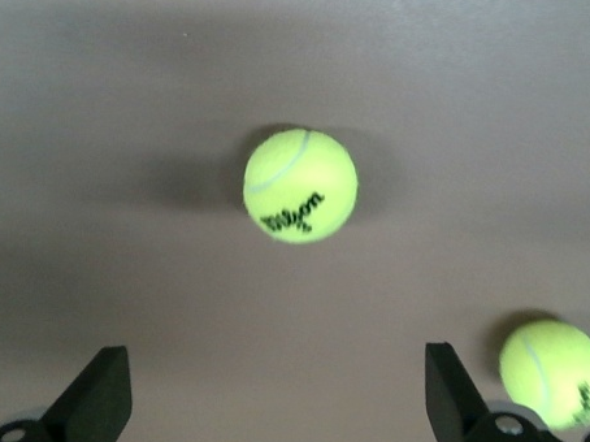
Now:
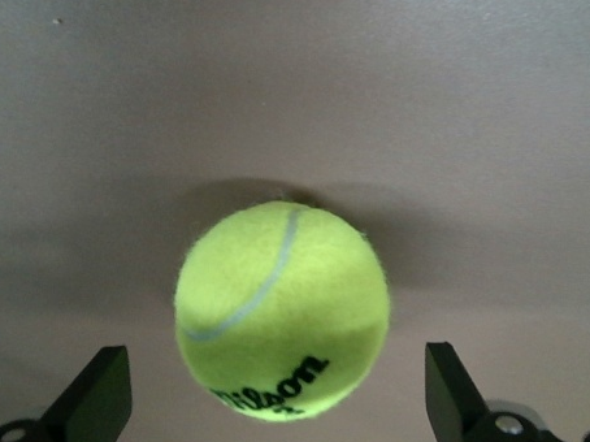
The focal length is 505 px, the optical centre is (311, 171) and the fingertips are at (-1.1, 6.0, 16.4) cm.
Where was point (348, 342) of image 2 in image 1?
[335, 191]
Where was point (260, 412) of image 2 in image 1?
[286, 231]
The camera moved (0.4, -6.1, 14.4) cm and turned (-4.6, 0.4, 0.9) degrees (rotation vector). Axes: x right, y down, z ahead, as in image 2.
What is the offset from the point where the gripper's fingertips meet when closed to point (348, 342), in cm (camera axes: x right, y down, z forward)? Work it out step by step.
In image 1: (335, 191)
Lens distortion: small
Without the rotation = (335, 191) rotated by (4.6, -0.4, -0.9) degrees = (331, 150)
Parallax in y = 150 − 342 = -192 px
Pixels from centre = 150 − 171 = -21 px
Depth = (focal length × move down − pixels from centre × move ahead) ÷ parallax = (505 × (-6.1) − (-21) × 14.4) ÷ (-192) = (-3080.5 − (-302.4)) ÷ (-192) = -2778.1 ÷ (-192) = 14.5 cm
Right of the camera = (x − centre x) × depth ÷ focal length = (348 − 311) × 14.5 ÷ 505 = 1.1 cm
Down from the camera = (y − centre y) × depth ÷ focal length = (342 − 171) × 14.5 ÷ 505 = 4.9 cm
Offset = (right, down, depth) − fingertips = (1.1, 4.9, 14.5) − (-1.1, 6.0, 16.4) = (2.2, -1.1, -1.9) cm
Between the fingers? maybe
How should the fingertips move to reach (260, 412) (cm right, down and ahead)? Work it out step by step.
In image 1: (286, 231)
Lens distortion: small
Without the rotation = (286, 231) rotated by (4.6, -0.4, -0.9) degrees = (283, 191)
Parallax in y = 191 − 412 = -221 px
Pixels from centre = 191 − 171 = 20 px
Depth = (focal length × move down − pixels from centre × move ahead) ÷ parallax = (505 × (-6.1) − 20 × 14.4) ÷ (-221) = (-3080.5 − 288) ÷ (-221) = -3368.5 ÷ (-221) = 15.2 cm
Right of the camera = (x − centre x) × depth ÷ focal length = (260 − 311) × 15.2 ÷ 505 = -1.5 cm
Down from the camera = (y − centre y) × depth ÷ focal length = (412 − 171) × 15.2 ÷ 505 = 7.3 cm
Offset = (right, down, depth) − fingertips = (-1.5, 7.3, 15.2) − (-1.1, 6.0, 16.4) = (-0.4, 1.3, -1.2) cm
Between the fingers? maybe
